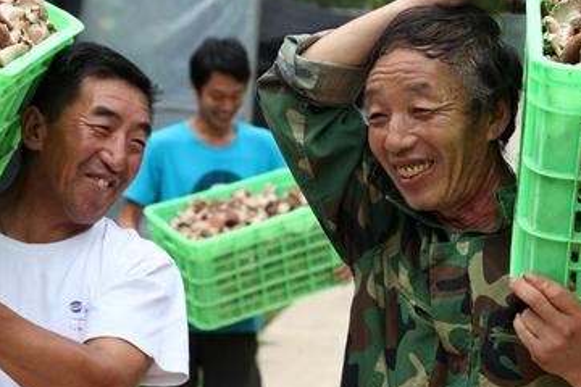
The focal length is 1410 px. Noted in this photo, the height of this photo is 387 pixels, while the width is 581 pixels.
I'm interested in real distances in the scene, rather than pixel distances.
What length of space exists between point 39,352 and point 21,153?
1.96 feet

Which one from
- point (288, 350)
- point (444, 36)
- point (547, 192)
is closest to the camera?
point (547, 192)

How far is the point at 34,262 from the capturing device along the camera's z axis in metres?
2.87

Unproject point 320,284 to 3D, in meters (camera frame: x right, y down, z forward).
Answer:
(0.12, 0.35, 5.49)

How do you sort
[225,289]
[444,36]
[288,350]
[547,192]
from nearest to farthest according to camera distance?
[547,192]
[444,36]
[225,289]
[288,350]

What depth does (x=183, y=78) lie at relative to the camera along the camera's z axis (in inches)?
382

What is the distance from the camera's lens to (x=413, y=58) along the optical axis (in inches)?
106

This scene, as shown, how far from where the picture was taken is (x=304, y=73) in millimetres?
2963

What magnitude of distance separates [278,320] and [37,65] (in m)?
8.14

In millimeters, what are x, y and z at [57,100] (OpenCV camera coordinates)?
(-482, -192, 2900)

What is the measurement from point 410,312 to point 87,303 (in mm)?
645

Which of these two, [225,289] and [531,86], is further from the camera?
[225,289]

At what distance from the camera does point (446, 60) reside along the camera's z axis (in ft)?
8.86

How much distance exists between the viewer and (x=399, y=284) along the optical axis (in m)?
2.84

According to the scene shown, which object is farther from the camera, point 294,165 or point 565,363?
point 294,165

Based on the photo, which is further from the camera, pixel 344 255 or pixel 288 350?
pixel 288 350

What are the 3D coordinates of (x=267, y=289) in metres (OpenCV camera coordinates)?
(-0.09, 0.37, 5.38)

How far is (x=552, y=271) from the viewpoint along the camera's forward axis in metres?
2.36

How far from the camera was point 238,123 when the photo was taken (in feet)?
20.2

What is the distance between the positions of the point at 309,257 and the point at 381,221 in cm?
254

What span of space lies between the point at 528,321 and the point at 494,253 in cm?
30

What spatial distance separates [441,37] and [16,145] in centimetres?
96

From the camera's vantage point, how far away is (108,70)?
2921 mm
